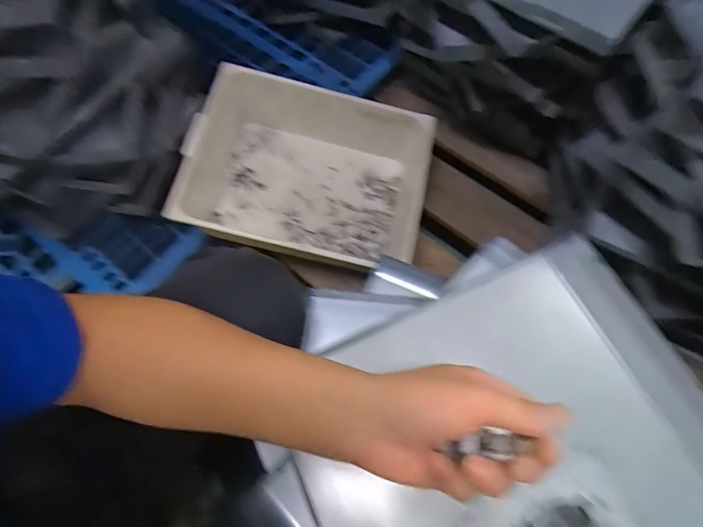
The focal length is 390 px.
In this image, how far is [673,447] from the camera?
13.46 inches

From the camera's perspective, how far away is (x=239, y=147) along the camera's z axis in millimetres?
711

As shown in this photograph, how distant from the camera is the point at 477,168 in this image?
73.2cm

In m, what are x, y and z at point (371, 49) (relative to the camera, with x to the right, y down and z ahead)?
(0.041, -0.428, 0.780)

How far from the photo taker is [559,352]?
37.6 cm

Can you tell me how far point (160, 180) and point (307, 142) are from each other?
265 millimetres

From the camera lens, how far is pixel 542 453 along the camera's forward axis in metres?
0.235

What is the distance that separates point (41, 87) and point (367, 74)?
550 mm

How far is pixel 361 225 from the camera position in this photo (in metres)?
0.699

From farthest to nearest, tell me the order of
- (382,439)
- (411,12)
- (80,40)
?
(411,12)
(80,40)
(382,439)

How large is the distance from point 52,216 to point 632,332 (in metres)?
0.812

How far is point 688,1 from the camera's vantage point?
415 millimetres

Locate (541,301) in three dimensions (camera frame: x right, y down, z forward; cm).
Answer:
(18.2, 3.7, 37.4)

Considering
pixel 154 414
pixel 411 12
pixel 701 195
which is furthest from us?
pixel 411 12

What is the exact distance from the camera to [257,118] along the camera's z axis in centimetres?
69.6

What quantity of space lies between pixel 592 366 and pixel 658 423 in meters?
0.069

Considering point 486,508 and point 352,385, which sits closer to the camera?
point 352,385

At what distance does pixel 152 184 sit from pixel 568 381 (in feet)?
2.008

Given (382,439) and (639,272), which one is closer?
(382,439)

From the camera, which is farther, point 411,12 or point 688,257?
point 411,12

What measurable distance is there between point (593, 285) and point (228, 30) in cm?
87.4

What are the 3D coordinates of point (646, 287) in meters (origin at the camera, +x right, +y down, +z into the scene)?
(0.381, 0.031, 0.504)

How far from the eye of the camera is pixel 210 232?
561mm
